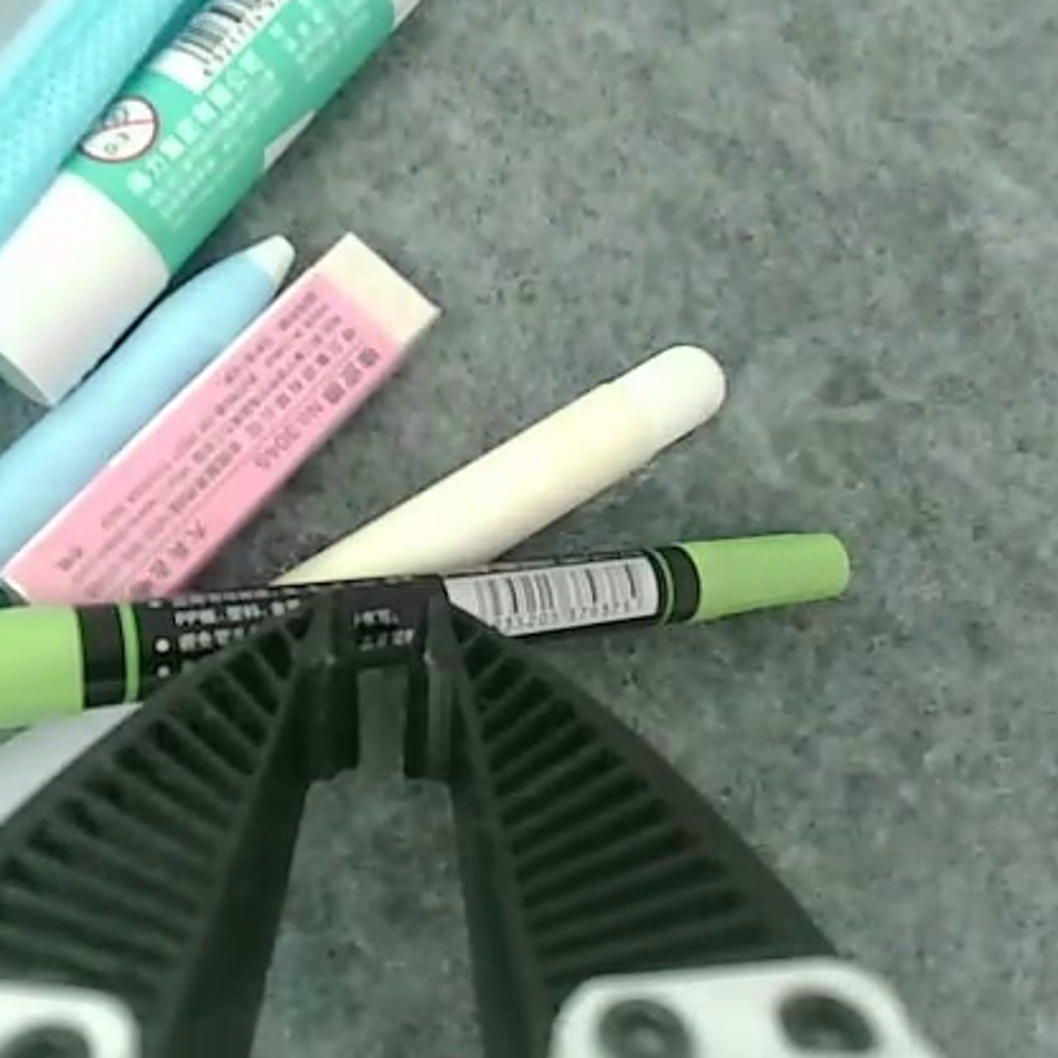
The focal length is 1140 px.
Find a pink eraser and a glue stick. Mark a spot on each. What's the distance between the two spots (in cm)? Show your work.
Pink eraser: at (225, 451), depth ≈ 13.8 cm
Glue stick: at (204, 97), depth ≈ 14.5 cm
Gap across the image ≈ 4.5 cm
Depth gap = 14.5 - 13.8 = 0.7 cm
Distance = √(gap across the image² + depth gap²) = √(4.5² + 0.7²) = 4.6 cm
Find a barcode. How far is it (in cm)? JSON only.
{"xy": [240, 24], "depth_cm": 14.9}
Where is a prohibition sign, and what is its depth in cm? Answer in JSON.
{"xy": [136, 128], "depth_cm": 14.2}
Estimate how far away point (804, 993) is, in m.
0.077
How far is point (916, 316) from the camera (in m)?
0.176
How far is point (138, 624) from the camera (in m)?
0.125
